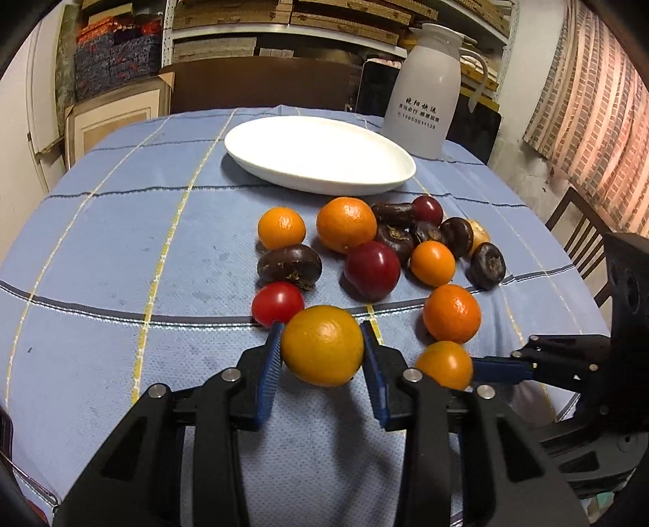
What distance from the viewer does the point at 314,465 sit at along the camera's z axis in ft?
0.327

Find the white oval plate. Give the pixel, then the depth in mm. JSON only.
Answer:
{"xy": [321, 152], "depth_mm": 343}

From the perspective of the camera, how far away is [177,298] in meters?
0.154

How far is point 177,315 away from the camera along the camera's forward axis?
0.145 metres

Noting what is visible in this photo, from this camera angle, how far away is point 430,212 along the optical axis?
9.22 inches

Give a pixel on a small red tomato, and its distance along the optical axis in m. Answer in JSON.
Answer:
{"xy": [278, 303], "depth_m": 0.140}

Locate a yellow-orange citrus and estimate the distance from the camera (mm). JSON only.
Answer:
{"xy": [323, 345], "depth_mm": 94}

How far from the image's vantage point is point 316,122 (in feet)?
1.267

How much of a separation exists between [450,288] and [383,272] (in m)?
0.048

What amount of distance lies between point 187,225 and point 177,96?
3.498 ft

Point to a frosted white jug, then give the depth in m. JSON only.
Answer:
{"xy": [426, 87], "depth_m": 0.344}

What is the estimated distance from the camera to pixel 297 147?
13.54 inches

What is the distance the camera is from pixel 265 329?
0.499 ft

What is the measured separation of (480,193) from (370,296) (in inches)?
14.98

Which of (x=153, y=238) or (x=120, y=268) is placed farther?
(x=153, y=238)

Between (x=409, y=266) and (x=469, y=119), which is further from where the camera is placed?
(x=469, y=119)

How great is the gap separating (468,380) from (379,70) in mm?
1293

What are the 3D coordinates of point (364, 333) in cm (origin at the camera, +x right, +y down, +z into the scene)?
(2.0, 3.0, 10.9)

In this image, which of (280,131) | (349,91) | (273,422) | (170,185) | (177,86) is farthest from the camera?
(349,91)

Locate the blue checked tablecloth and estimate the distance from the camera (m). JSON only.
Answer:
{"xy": [122, 227], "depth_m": 0.188}

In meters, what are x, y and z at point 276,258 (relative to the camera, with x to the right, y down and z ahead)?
(-0.027, -0.005, 0.149)

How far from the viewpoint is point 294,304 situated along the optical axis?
14.4cm
